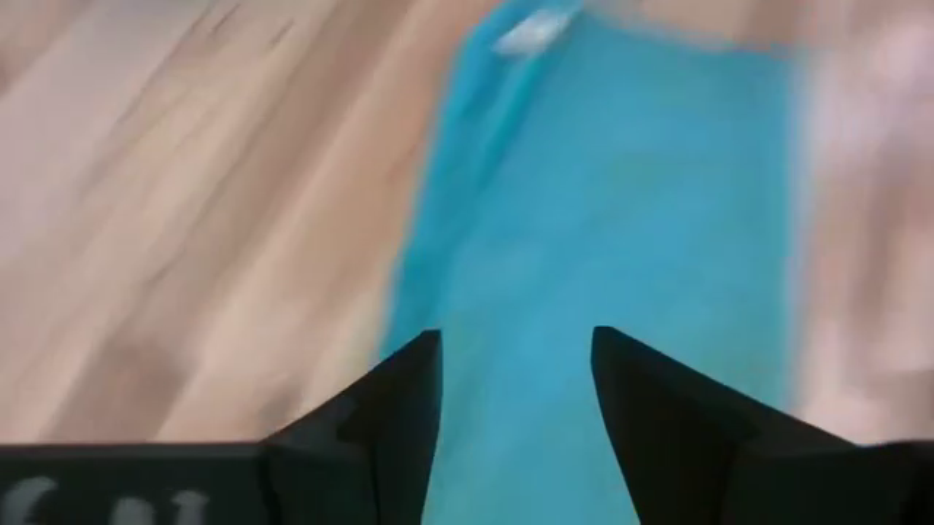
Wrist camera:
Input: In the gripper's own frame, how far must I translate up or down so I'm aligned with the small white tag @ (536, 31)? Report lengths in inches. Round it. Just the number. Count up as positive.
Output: 4
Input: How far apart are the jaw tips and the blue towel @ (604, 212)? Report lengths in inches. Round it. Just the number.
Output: 6
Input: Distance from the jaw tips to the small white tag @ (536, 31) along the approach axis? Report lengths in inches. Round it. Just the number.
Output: 8
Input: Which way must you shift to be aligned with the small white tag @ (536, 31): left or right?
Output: right
